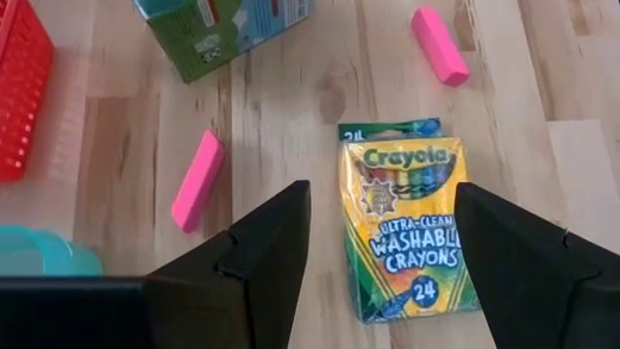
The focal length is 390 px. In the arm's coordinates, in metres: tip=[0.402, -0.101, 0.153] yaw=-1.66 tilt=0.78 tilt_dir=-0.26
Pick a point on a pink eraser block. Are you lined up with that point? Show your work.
Pink eraser block: pixel (436, 43)
Spot straight below the gripper: (329, 258)
Gap right in the picture: about 0.066 m
Gap up in the picture: about 0.135 m
Picture right, in the arm's axes = (cos(yaw), sin(yaw)) = (cos(-1.66), sin(-1.66)) = (-0.089, -0.996)
Picture up, in the arm's axes = (-sin(yaw), cos(yaw)) = (0.996, -0.089)
Move = gap right * picture right + gap up * picture up = 0.066 * (-0.089, -0.996) + 0.135 * (0.996, -0.089) = (0.129, -0.078) m
Target = tip + move = (0.402, -0.101) + (0.129, -0.078) = (0.531, -0.179) m
Length of the move = sqrt(0.129^2 + (-0.078)^2) = 0.151 m
Lined up (within 0.02 m)? 0.151 >= 0.02, so no
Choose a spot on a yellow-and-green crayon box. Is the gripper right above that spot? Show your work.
Yellow-and-green crayon box: pixel (401, 174)
Spot straight below the gripper: (329, 258)
Gap right in the picture: about 0.036 m
Gap up in the picture: about 0.042 m
Picture right, in the arm's axes = (cos(yaw), sin(yaw)) = (cos(-1.66), sin(-1.66)) = (-0.089, -0.996)
Picture up, in the arm's axes = (-sin(yaw), cos(yaw)) = (0.996, -0.089)
Move = gap right * picture right + gap up * picture up = 0.036 * (-0.089, -0.996) + 0.042 * (0.996, -0.089) = (0.039, -0.040) m
Target = tip + move = (0.402, -0.101) + (0.039, -0.040) = (0.441, -0.141) m
Length of the move = sqrt(0.039^2 + (-0.040)^2) = 0.056 m
Lined up (within 0.02 m)? 0.056 >= 0.02, so no
